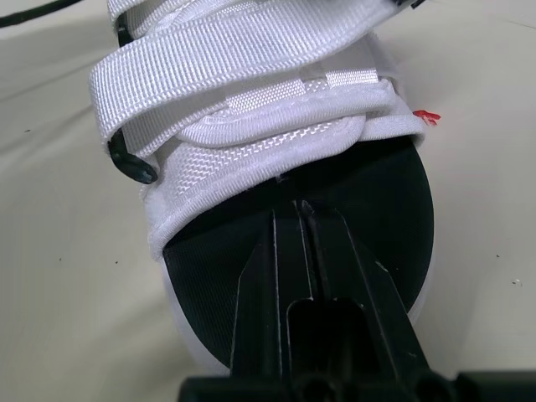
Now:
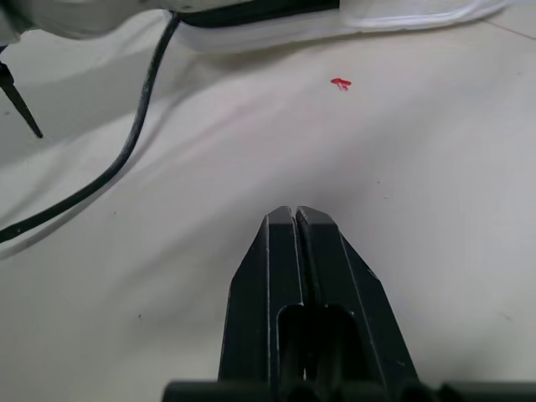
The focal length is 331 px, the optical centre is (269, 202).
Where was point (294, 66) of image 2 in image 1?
hidden
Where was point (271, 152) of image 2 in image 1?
hidden
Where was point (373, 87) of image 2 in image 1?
[473, 124]
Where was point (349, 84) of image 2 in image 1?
[438, 117]
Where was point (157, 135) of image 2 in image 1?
hidden
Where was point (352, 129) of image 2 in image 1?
[450, 178]
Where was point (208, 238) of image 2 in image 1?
hidden
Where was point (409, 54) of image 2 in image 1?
[520, 85]
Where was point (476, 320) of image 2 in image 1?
out of view
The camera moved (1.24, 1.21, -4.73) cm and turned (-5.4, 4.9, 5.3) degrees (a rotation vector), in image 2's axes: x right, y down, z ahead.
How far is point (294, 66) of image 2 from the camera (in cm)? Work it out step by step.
Match in image 1: hidden, so can't triangulate
Depth by eye ≈ 21.1 cm
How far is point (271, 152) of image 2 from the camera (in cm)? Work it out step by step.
Match in image 1: hidden, so can't triangulate
Depth by eye ≈ 17.2 cm
